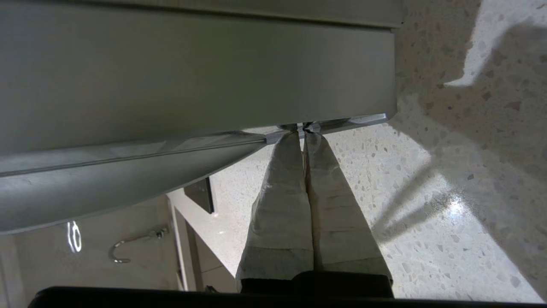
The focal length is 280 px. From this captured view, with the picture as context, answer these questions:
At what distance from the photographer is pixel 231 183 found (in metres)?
0.363

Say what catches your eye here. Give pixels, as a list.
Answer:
- microwave (192, 73)
